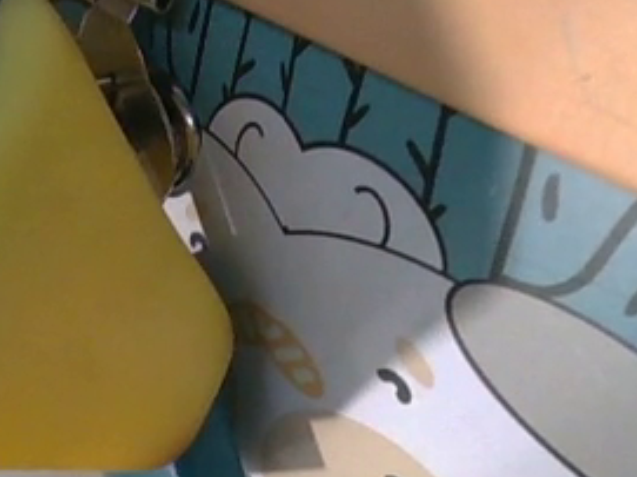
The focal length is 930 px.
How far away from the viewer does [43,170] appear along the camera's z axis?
0.207 ft

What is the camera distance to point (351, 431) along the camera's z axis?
0.083 metres

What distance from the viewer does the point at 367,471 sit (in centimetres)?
8.3

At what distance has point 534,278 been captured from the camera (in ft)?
0.219

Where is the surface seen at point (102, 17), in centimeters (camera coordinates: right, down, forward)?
(-2.2, -2.2, 9.4)

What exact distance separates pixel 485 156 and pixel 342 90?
0.046ft

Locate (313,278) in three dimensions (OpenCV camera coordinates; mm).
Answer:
(-1, 4, 82)

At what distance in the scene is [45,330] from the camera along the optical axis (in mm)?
65

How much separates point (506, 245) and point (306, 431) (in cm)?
3.0

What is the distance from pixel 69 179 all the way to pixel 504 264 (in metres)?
0.032

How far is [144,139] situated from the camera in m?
0.092

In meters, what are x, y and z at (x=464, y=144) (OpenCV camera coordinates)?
(0.010, -0.006, 0.068)

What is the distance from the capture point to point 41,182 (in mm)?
63

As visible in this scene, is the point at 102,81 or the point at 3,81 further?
the point at 102,81

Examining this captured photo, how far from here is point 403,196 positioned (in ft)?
0.241

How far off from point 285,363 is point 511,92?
3.5 cm

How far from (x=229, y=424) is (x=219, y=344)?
13mm

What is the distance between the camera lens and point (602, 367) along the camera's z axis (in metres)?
0.064
